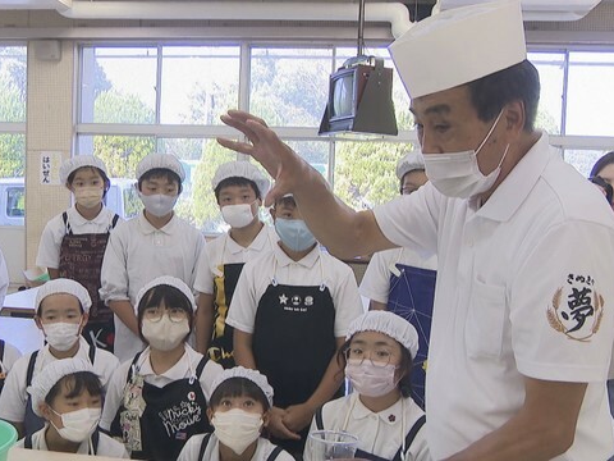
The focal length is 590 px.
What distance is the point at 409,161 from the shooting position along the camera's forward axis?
2600 millimetres

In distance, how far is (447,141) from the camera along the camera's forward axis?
100 centimetres

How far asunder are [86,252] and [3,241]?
212 inches

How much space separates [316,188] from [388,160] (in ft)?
19.9

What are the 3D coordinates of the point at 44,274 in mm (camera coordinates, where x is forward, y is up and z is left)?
(3221, -245, 1462)

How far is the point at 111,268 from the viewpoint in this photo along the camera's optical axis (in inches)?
105

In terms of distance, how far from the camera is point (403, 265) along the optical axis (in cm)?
233

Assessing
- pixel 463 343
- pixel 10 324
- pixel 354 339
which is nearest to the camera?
pixel 463 343

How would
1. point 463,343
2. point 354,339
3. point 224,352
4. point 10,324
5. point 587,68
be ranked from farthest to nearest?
1. point 587,68
2. point 10,324
3. point 224,352
4. point 354,339
5. point 463,343

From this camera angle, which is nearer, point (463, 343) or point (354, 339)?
point (463, 343)

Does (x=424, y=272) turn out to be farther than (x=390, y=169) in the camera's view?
No

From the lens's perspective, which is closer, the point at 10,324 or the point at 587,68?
the point at 10,324

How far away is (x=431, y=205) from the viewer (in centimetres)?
126

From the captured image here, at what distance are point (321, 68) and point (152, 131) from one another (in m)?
2.23

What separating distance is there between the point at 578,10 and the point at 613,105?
6.32 feet

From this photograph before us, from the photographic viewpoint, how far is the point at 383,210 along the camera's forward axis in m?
1.29

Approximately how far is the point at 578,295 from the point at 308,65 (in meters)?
6.63

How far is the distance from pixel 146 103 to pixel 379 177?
307cm

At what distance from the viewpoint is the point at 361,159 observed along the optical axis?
7.20 meters

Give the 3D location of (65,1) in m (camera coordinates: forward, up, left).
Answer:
(6.09, 2.40, 2.53)

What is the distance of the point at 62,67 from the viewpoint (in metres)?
7.19

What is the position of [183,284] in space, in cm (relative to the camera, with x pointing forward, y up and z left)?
(233, -22, 49)

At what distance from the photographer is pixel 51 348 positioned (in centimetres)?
231
